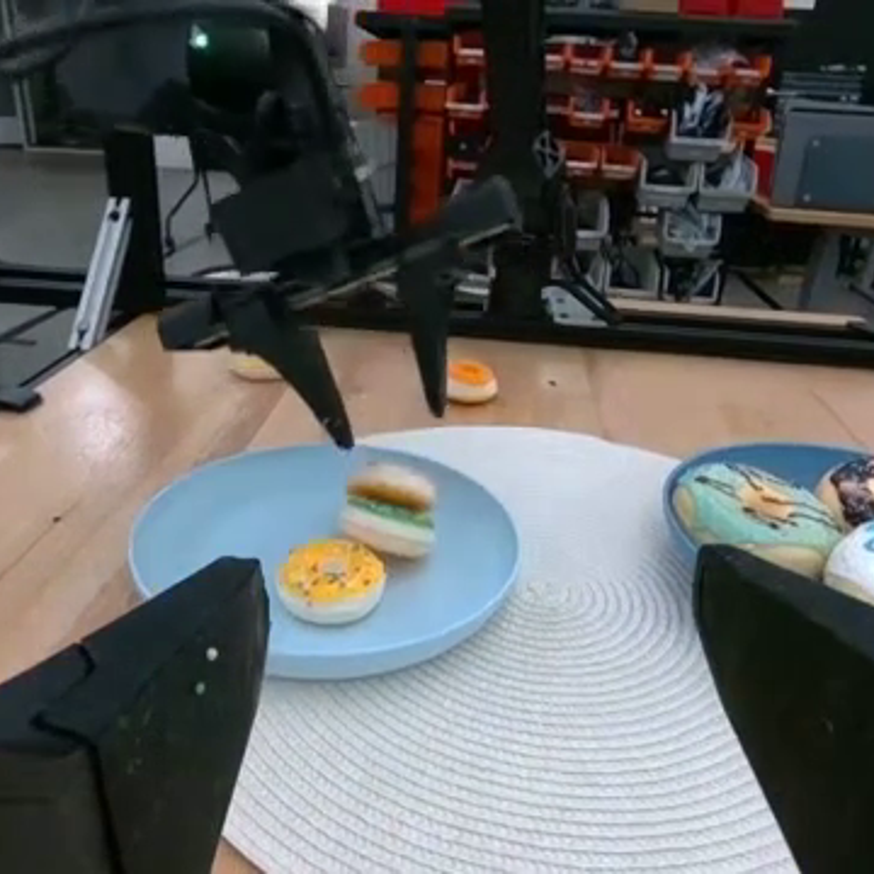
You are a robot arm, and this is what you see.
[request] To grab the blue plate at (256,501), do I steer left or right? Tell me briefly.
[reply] I'm going with left.
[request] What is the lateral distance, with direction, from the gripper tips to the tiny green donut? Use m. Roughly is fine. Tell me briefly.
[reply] My estimate is 0.15 meters to the right.
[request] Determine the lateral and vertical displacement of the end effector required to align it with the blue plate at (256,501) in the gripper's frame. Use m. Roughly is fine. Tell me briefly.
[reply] Move 0.09 meters to the left and 0.12 meters down.
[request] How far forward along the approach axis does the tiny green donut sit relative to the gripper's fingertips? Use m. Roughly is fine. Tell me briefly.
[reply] Roughly 0.24 meters.
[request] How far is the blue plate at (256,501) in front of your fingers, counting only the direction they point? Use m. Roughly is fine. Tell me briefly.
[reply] 0.29 meters more.
